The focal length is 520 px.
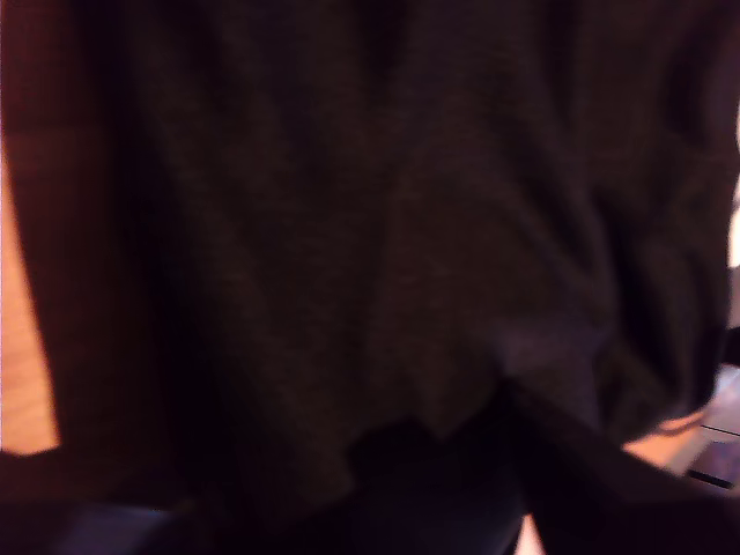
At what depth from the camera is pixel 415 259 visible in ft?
0.428

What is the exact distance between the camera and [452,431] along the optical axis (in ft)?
0.431

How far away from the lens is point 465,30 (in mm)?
136

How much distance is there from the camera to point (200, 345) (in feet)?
0.336

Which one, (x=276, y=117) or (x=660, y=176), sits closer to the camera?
(x=276, y=117)

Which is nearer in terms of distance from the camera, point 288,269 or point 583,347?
point 288,269

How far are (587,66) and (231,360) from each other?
15.2 cm

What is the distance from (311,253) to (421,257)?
0.030 metres

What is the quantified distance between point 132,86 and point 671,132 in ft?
0.677

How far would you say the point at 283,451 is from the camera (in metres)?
0.106

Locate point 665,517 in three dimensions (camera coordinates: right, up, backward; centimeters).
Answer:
(3.6, -2.9, -6.7)

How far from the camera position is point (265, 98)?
0.106 meters

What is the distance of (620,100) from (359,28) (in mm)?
121

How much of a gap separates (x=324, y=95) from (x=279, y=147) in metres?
0.016

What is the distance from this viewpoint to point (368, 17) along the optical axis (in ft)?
0.391

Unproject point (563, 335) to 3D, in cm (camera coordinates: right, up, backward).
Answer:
(5.4, -1.4, -15.8)

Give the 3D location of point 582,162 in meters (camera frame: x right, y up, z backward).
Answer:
(0.069, 0.044, -0.183)

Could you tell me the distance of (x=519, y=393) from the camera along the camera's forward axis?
0.121 meters

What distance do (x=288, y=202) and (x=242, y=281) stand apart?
21 mm

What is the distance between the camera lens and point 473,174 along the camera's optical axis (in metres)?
0.143

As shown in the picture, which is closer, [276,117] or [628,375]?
[276,117]
